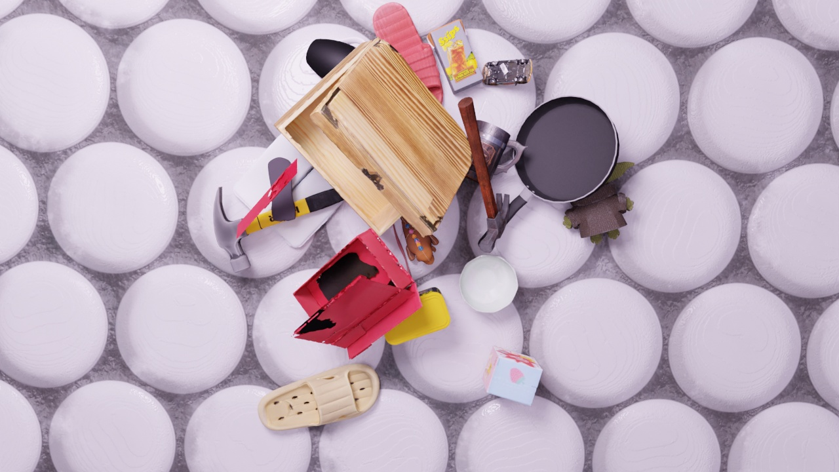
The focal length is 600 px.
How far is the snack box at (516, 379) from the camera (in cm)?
120.8
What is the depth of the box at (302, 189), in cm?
121.3
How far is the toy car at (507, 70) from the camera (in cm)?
118.0
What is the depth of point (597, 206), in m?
1.149
